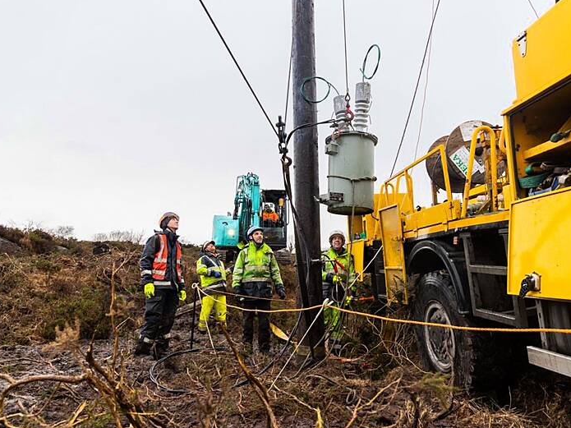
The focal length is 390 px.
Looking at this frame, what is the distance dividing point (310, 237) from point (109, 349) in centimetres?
397

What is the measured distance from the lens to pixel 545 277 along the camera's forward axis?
7.81 ft

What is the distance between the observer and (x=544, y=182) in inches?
104

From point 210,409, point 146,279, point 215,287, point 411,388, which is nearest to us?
point 210,409

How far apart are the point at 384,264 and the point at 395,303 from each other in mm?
588

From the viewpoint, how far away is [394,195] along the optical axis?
520 cm

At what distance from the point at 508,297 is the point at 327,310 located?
245cm

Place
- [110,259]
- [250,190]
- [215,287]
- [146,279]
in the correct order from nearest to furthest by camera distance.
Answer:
[146,279] → [215,287] → [110,259] → [250,190]

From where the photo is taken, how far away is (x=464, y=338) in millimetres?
3279

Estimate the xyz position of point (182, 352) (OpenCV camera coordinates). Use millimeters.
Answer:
(-1227, 1651, 4622)

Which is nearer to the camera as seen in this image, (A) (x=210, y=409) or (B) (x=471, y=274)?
(A) (x=210, y=409)

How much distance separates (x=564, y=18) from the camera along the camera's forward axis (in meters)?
2.41

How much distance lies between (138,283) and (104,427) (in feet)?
27.3

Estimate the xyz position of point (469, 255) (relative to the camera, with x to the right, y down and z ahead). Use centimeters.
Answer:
(159, 36, 331)

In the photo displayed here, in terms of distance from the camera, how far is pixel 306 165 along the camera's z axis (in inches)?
167

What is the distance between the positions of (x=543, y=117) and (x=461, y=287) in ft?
4.97

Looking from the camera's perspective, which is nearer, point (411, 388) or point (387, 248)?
point (411, 388)

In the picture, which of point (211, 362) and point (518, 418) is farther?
point (211, 362)

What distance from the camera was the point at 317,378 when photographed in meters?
3.67

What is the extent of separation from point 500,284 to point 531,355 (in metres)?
0.78

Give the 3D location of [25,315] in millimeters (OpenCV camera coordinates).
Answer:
(-4812, 1883, 7177)

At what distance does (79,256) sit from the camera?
1322 cm

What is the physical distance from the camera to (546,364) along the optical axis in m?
2.40
